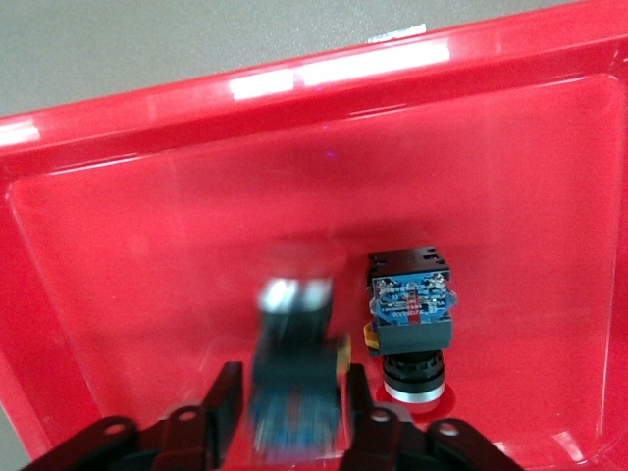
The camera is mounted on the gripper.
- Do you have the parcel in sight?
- nope
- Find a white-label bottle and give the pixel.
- I don't see any white-label bottle in this image.
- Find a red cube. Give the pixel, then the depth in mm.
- I can't answer that: there isn't a red cube in the photo.
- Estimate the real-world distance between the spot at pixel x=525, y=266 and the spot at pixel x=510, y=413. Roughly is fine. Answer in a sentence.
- It comes to 93mm.
